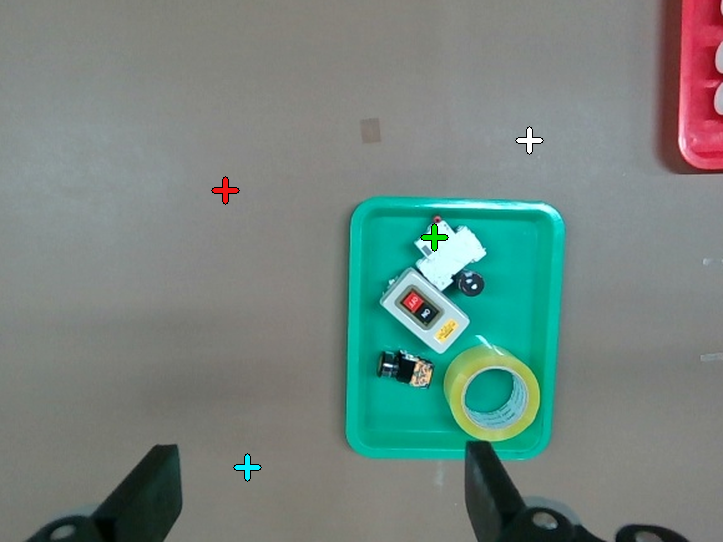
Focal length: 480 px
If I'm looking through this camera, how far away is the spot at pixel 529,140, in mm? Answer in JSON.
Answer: {"result_mm": 607}
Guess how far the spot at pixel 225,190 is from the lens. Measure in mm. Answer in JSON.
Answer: {"result_mm": 610}
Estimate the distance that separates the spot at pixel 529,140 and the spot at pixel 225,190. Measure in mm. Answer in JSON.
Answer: {"result_mm": 389}
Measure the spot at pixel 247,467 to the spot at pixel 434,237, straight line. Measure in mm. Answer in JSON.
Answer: {"result_mm": 394}
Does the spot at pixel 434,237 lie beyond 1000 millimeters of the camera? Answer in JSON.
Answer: {"result": false}
